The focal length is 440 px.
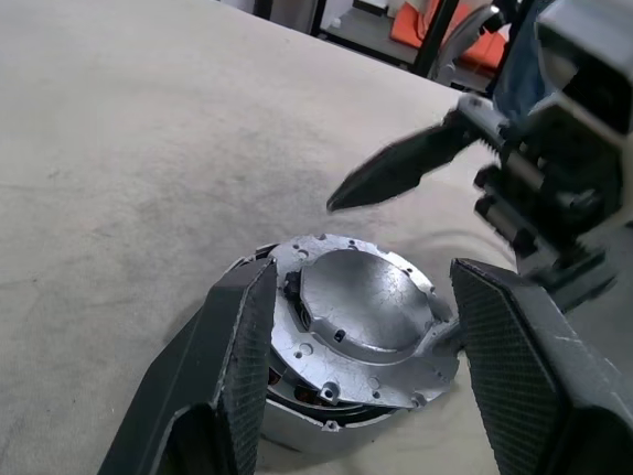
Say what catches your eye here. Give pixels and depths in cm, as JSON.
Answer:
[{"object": "motor housing", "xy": [303, 409], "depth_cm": 14.1}]

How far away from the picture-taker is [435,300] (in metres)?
0.180

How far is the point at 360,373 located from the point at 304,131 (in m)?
0.234

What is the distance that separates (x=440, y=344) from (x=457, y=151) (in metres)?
0.096

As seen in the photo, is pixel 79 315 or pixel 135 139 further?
pixel 135 139

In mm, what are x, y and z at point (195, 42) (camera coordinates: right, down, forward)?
(-119, -194, 424)

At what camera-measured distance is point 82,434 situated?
0.465ft

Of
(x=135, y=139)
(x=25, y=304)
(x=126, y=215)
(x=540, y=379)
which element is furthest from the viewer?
(x=135, y=139)

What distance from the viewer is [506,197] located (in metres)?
0.190

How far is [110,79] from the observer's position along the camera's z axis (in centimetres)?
32.6

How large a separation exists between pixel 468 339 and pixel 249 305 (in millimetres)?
54

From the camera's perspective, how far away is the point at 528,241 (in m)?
0.179

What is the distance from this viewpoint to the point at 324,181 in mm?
296

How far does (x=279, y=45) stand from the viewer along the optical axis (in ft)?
1.547

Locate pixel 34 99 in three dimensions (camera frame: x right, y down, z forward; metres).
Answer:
(-0.185, -0.091, 0.282)

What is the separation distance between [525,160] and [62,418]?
0.198 m

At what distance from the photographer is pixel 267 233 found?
0.793ft

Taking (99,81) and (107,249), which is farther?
(99,81)
